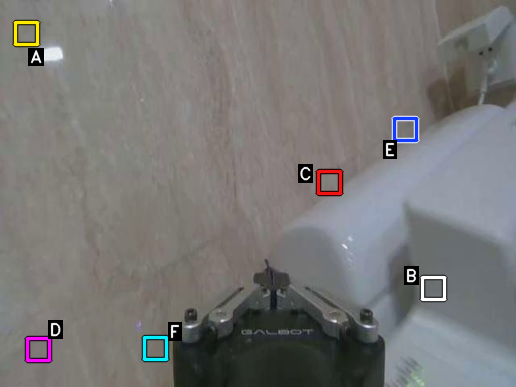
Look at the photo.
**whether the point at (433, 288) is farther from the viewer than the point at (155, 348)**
no

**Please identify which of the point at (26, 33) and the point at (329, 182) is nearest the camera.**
Between the point at (329, 182) and the point at (26, 33), the nearer to the camera turns out to be the point at (26, 33).

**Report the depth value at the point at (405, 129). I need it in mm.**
The picture puts the point at (405, 129) at a depth of 581 millimetres.

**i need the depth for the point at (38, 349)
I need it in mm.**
The picture puts the point at (38, 349) at a depth of 265 millimetres.

